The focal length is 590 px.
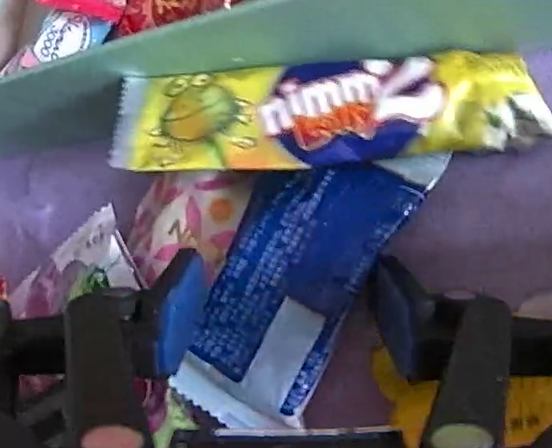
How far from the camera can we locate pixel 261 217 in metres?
0.16

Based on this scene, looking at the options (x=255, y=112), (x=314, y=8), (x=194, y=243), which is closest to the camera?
(x=314, y=8)

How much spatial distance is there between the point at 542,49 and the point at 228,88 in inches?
3.76

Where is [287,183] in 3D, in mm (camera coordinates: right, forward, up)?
(3, 165, 11)

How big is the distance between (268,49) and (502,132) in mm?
68

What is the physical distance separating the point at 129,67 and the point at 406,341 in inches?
4.51

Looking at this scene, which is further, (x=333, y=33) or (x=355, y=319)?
(x=355, y=319)

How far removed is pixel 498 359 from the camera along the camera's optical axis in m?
0.08

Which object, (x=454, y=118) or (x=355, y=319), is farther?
(x=355, y=319)

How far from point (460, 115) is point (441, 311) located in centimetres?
6.6

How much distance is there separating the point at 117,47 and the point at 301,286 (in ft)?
0.27

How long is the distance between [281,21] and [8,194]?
0.517 ft

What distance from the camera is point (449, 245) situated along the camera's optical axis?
0.17 meters

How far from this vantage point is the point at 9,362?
0.08 m

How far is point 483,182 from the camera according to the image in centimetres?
16.4

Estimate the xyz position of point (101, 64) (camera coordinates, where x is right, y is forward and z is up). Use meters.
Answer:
(-0.053, 0.167, 0.047)

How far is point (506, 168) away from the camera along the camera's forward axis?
162mm

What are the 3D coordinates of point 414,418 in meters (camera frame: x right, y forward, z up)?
(0.037, 0.152, -0.054)

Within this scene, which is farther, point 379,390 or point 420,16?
point 379,390

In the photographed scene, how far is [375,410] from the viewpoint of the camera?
0.16 meters

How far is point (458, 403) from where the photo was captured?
67 mm

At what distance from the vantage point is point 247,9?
141 millimetres

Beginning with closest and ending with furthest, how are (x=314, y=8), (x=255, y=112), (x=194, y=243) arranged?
1. (x=314, y=8)
2. (x=255, y=112)
3. (x=194, y=243)
